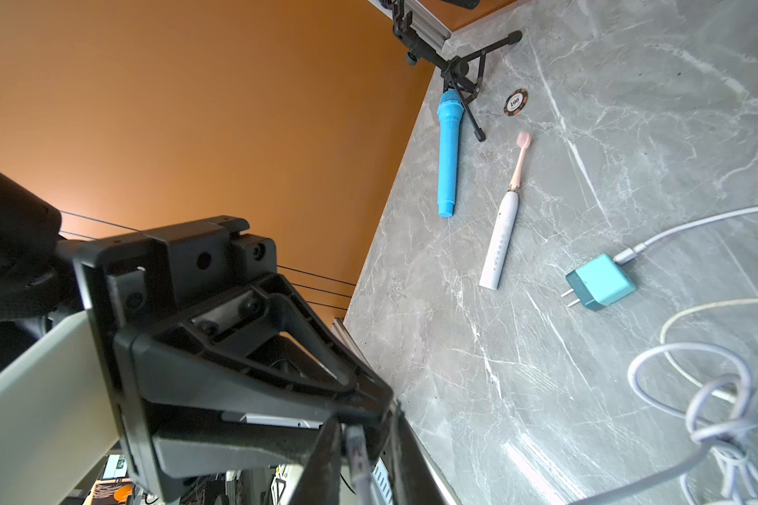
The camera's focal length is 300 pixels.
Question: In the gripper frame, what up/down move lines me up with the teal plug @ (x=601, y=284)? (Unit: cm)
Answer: 6.9 cm down

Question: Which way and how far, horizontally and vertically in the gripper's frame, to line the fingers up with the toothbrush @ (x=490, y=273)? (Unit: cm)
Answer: 17.5 cm right; 11.8 cm down

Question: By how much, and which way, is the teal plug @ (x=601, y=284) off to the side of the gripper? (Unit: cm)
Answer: 23.8 cm right

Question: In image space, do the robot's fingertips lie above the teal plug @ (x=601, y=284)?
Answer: No

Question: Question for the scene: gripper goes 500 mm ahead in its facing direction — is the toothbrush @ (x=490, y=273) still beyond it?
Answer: No

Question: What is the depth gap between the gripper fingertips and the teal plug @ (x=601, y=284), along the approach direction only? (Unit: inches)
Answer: 8.1 in

